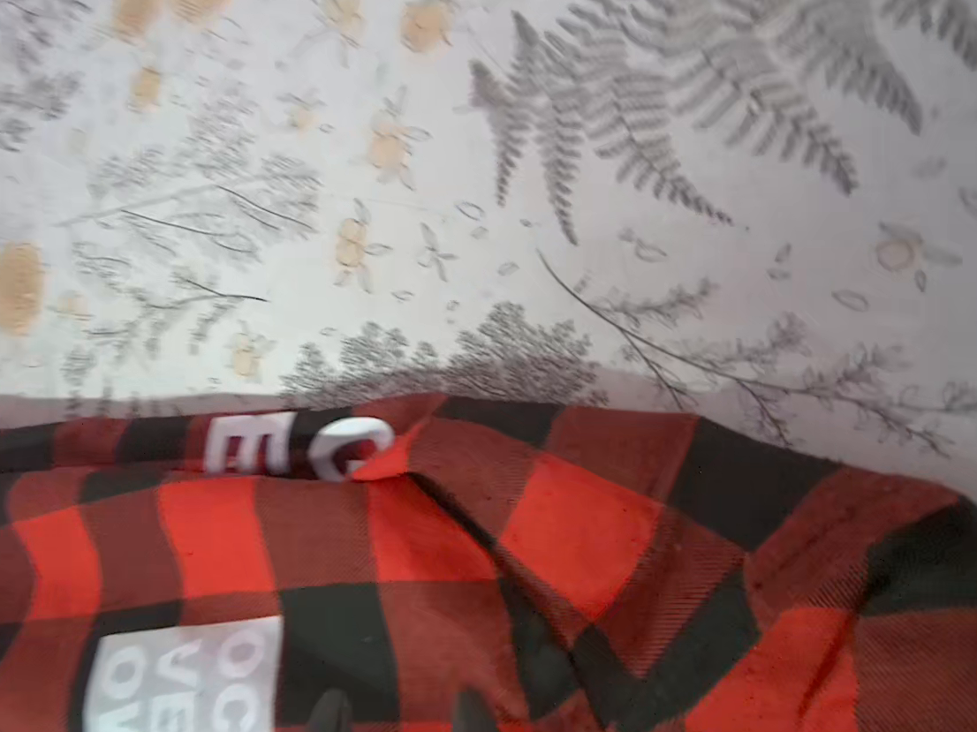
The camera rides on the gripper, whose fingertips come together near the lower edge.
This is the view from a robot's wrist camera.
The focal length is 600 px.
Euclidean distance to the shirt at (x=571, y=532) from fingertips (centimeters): 9.2
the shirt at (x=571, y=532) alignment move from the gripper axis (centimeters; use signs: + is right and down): 5.1, 2.4
